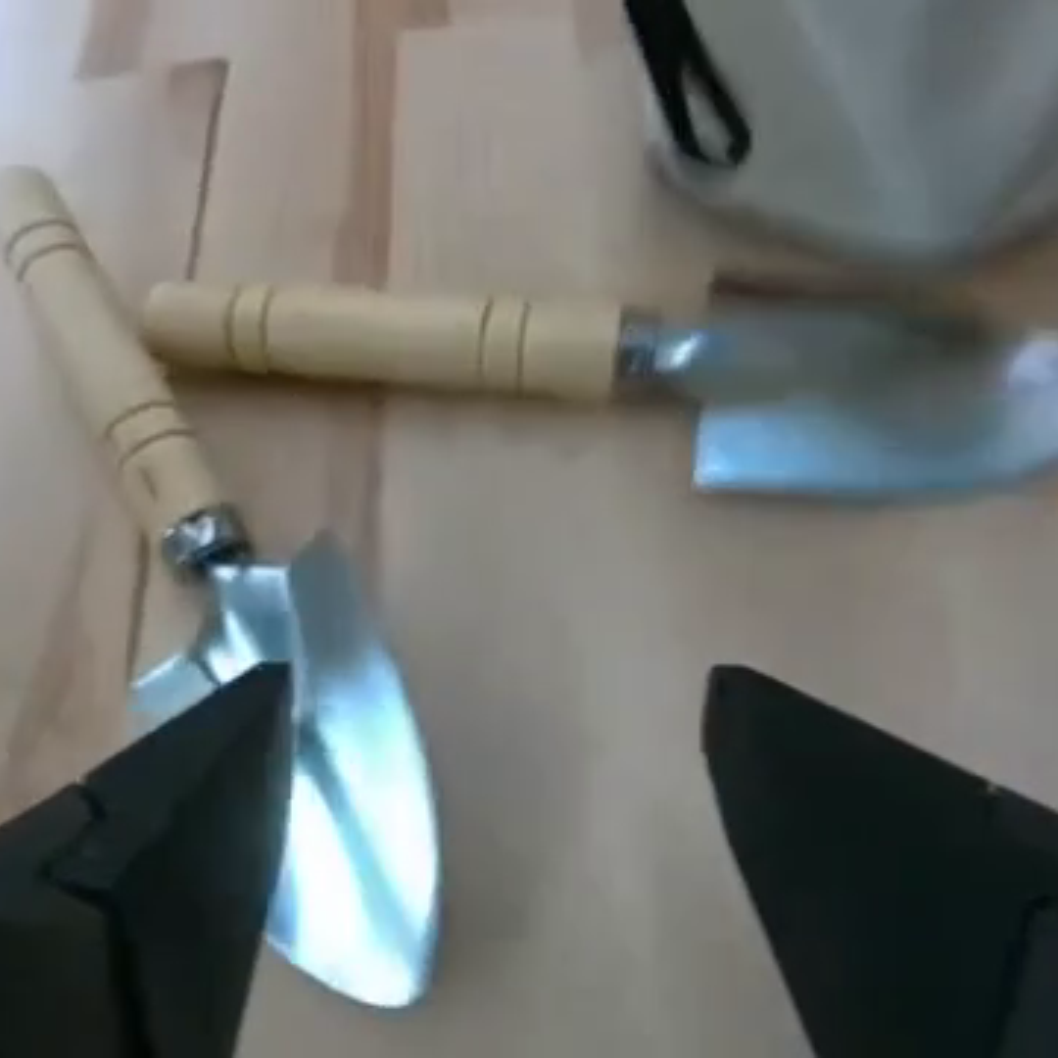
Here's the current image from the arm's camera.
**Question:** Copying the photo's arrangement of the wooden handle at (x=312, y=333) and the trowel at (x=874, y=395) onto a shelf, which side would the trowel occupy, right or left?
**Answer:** right

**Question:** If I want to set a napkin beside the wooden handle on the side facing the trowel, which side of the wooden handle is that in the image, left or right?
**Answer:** right

